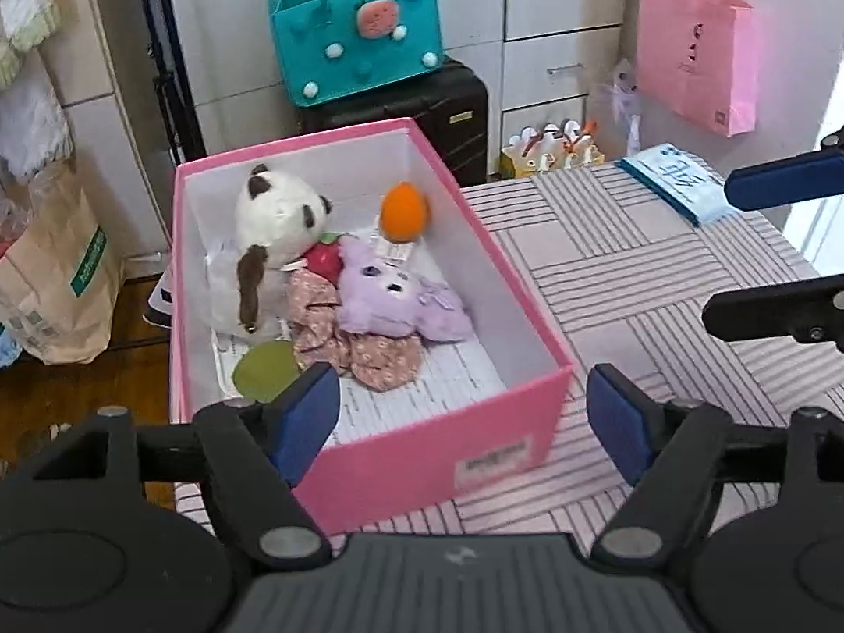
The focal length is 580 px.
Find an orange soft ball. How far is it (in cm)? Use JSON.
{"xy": [402, 209], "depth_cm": 47.3}
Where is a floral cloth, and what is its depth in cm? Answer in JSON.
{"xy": [367, 351], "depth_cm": 39.1}
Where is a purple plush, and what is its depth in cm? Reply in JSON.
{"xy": [387, 291], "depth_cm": 39.7}
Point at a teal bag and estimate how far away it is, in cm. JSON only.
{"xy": [356, 16], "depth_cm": 92.0}
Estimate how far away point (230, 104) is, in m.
1.099
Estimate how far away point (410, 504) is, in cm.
32.4
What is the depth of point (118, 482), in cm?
6.6
